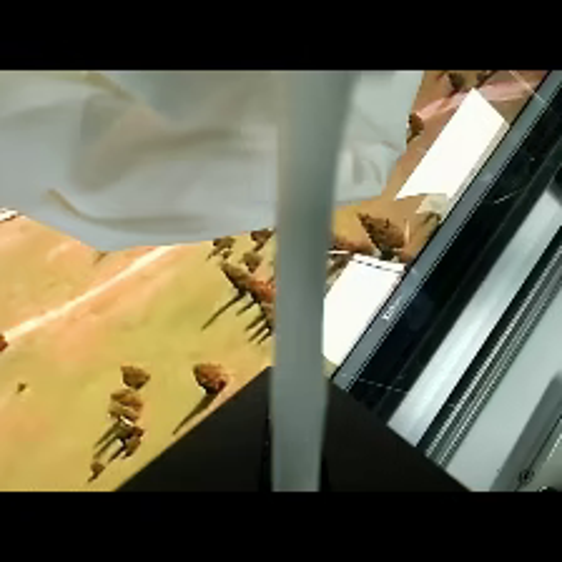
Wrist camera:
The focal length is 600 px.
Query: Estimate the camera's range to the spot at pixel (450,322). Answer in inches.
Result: 15.4 inches
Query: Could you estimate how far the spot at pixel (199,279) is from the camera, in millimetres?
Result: 327 millimetres
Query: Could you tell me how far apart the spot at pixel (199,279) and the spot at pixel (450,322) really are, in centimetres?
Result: 17.0 centimetres
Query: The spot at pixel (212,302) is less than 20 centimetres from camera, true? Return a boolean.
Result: false
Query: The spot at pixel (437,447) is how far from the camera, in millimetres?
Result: 392 millimetres
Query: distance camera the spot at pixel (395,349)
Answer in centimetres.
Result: 37.8 centimetres
